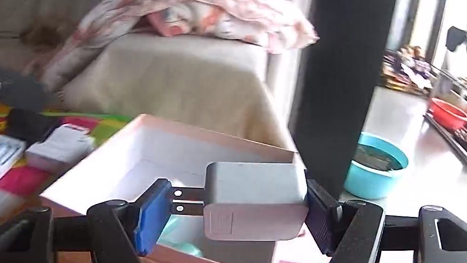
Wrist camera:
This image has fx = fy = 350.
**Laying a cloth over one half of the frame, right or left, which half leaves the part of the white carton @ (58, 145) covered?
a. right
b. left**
b

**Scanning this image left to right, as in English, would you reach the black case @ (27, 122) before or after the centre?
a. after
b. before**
b

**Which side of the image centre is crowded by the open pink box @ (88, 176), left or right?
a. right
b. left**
b

